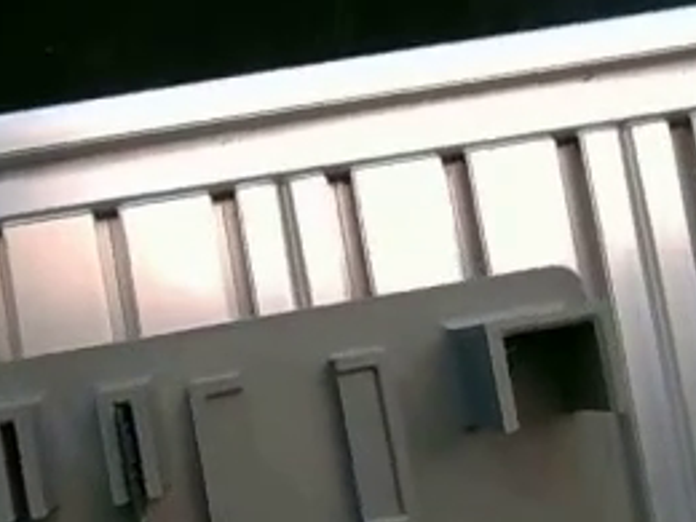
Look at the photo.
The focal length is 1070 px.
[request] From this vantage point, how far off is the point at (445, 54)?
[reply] ~37.4 centimeters.
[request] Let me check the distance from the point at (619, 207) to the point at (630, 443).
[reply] ~8.0 centimeters.
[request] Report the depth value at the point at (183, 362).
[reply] ~34.2 centimeters.
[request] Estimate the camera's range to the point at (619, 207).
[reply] ~37.8 centimeters.
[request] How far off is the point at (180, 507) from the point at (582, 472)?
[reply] ~13.3 centimeters.
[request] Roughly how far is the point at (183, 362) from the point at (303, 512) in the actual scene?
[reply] ~6.2 centimeters.
